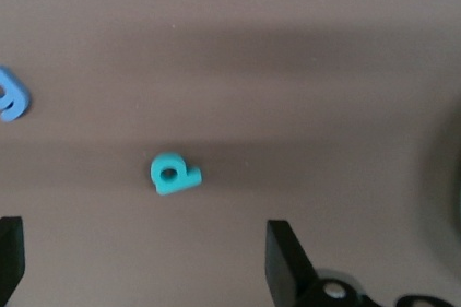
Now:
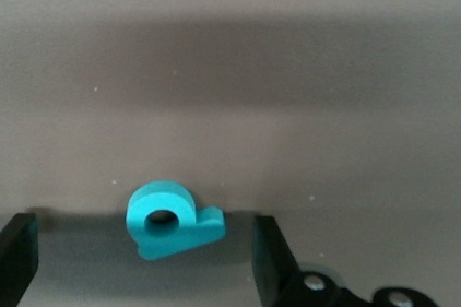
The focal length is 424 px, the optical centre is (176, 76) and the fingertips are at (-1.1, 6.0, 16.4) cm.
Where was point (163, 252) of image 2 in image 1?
[170, 190]
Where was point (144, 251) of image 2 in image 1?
[159, 190]
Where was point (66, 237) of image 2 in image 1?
[115, 182]
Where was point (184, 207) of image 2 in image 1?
[181, 167]
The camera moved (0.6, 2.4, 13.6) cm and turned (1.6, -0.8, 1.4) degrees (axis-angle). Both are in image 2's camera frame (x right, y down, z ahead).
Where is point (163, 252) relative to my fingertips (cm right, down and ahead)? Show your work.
Match in image 1: (170, 190)
Lens distortion: small
With the camera's turn undone = (170, 190) rotated by (-1.6, 0.8, -1.4) degrees = (179, 203)
Parallax in y = 203 - 252 = -49 px
Pixels from centre = 203 - 76 = 127 px
Depth = (focal length × move down - pixels from centre × move ahead) / parallax = (424 × 2.4 - 127 × 13.6) / (-49) = (1017.6 - 1727.2) / (-49) = -709.6 / (-49) = 14.5 cm
Right of the camera = (x - centre x) × depth / focal length = (163 - 176) × 14.5 / 424 = -0.4 cm
Down from the camera = (y - centre y) × depth / focal length = (252 - 76) × 14.5 / 424 = 6.0 cm
From the fingertips = (right, down, depth) - fingertips = (-0.4, 6.0, 14.5) - (-1.1, 6.0, 16.4) = (0.7, 0.0, -1.9) cm
Would the fingertips close on that exact spot? yes
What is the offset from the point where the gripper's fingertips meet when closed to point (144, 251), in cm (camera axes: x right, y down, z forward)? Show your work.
Match in image 1: (159, 190)
Lens distortion: small
With the camera's turn undone = (159, 190) rotated by (-1.6, 0.8, -1.4) degrees = (168, 203)
Parallax in y = 203 - 251 = -48 px
Pixels from centre = 203 - 76 = 127 px
Depth = (focal length × move down - pixels from centre × move ahead) / parallax = (424 × 2.4 - 127 × 13.6) / (-48) = (1017.6 - 1727.2) / (-48) = -709.6 / (-48) = 14.8 cm
Right of the camera = (x - centre x) × depth / focal length = (144 - 176) × 14.8 / 424 = -1.1 cm
Down from the camera = (y - centre y) × depth / focal length = (251 - 76) × 14.8 / 424 = 6.1 cm
From the fingertips = (right, down, depth) - fingertips = (-1.1, 6.1, 14.8) - (-1.1, 6.0, 16.4) = (0.0, 0.1, -1.6) cm
Would the fingertips close on that exact spot? yes
